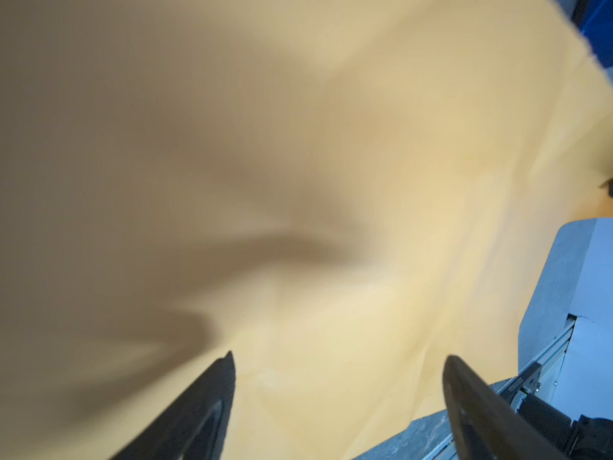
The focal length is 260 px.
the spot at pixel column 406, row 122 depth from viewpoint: 116 mm
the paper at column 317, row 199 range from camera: 113 mm
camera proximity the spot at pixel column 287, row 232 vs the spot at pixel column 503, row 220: the spot at pixel column 287, row 232
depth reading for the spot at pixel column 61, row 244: 84 mm
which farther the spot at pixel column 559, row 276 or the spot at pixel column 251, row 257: the spot at pixel column 559, row 276
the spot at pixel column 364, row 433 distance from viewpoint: 176 mm
